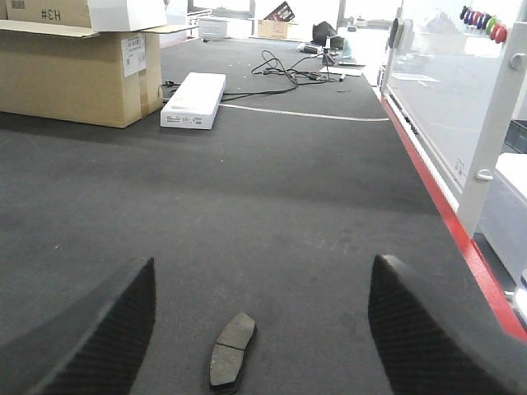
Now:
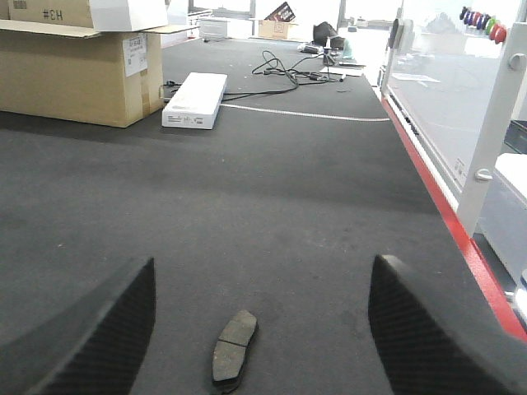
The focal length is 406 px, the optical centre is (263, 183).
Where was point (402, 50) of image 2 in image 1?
[401, 50]
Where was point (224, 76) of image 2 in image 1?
[223, 76]
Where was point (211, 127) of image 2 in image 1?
[210, 127]
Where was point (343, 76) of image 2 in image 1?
[343, 75]
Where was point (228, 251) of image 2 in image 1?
[226, 252]
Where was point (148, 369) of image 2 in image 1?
[145, 373]
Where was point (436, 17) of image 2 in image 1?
[435, 17]
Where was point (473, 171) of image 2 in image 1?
[474, 171]
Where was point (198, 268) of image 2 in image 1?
[196, 270]
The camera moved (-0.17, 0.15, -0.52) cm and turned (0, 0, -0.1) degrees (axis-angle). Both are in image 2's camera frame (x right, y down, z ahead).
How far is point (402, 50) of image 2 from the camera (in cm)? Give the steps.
Same point in image 1: (401, 50)
Lens distortion: small
Corrected for the turn = (401, 50) rotated by (0, 0, 0.1) degrees = (401, 50)
Parallax in x = 401 - 402 = -1 px, too small to triangulate
Depth by eye: about 163.7 cm
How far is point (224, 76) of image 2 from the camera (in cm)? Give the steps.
Same point in image 1: (223, 76)
Lens distortion: small
Corrected for the turn = (223, 76) rotated by (0, 0, 0.1) degrees = (223, 76)
Parallax in x = 223 - 224 = -1 px, too small to triangulate
Depth by eye: about 154.9 cm
